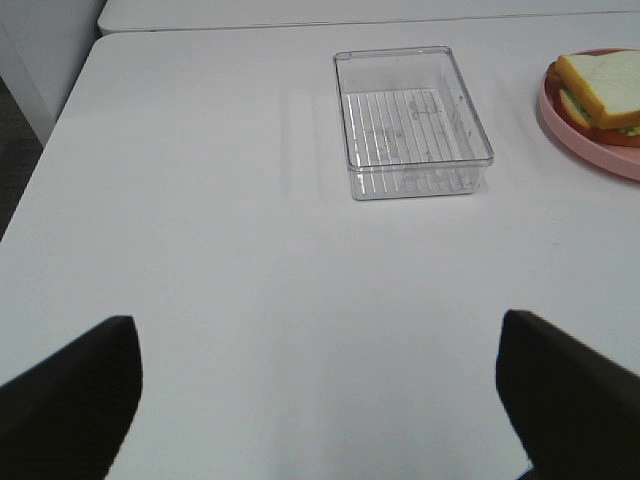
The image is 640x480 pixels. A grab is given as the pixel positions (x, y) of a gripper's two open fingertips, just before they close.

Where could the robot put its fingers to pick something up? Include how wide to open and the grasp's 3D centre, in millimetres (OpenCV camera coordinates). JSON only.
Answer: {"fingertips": [[430, 108], [495, 134]], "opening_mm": 73, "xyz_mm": [151, -102, 518]}

